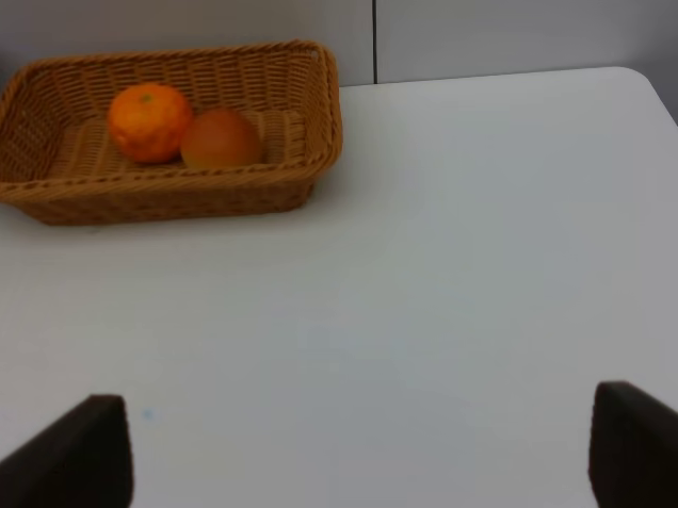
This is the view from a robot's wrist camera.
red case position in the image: not in this picture
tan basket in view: Y
